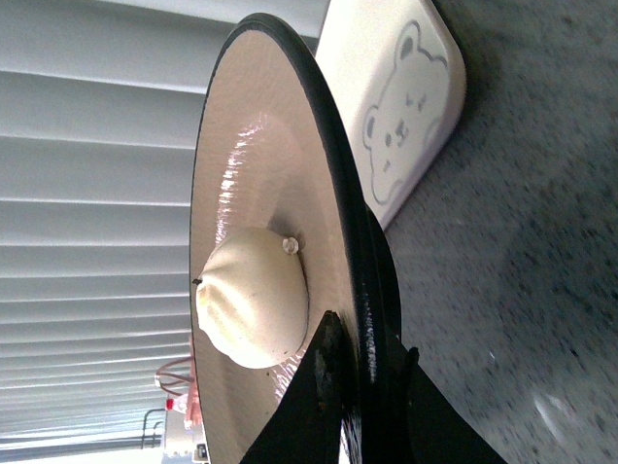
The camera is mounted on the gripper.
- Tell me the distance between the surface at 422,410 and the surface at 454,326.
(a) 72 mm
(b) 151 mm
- b
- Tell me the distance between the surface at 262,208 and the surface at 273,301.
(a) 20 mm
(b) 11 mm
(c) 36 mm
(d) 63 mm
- d
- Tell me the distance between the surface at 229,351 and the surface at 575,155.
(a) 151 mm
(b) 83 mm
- a
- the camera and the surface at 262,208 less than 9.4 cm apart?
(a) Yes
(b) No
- b
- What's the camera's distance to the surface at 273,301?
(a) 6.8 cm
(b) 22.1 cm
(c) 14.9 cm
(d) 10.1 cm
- c
